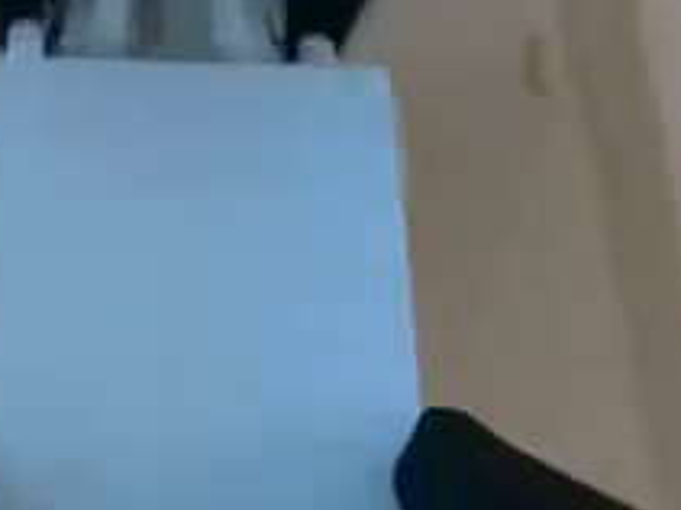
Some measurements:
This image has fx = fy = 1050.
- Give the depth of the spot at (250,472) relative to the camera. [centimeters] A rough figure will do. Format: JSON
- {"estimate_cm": 10}
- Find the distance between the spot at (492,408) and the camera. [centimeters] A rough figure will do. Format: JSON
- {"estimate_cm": 16}
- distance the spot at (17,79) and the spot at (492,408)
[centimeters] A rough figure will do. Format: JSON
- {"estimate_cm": 9}
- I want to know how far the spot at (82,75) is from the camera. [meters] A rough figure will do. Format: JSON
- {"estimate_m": 0.12}
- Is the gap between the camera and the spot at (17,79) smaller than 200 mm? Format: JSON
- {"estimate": true}
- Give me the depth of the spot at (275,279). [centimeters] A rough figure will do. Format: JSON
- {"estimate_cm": 11}
